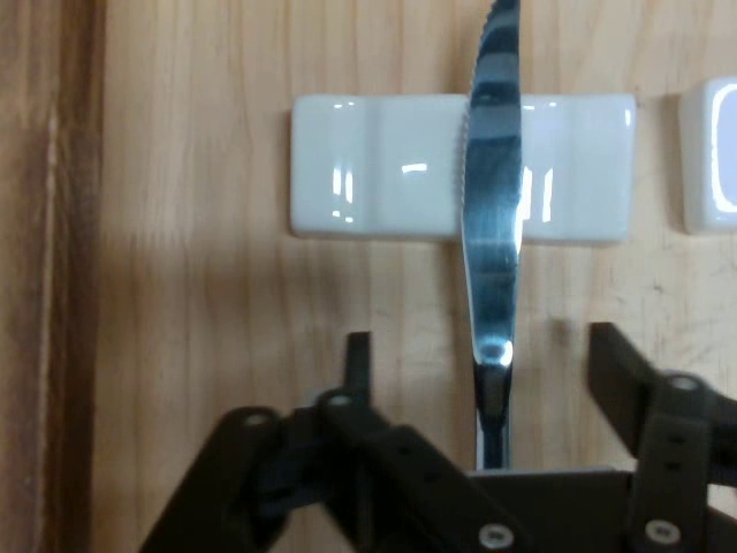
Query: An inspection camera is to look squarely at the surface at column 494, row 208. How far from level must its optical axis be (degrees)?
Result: 73
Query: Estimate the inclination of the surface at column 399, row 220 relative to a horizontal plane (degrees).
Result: 20
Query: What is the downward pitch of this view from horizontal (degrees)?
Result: 81
